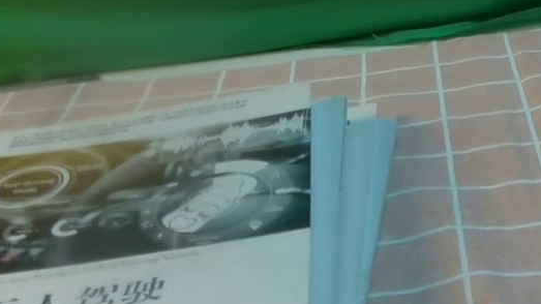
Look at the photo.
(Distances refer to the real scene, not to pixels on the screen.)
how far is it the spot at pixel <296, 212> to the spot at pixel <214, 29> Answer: Approx. 27.6 cm.
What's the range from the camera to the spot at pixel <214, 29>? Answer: Approx. 62.9 cm.
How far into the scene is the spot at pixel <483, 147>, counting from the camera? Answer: Approx. 47.9 cm.
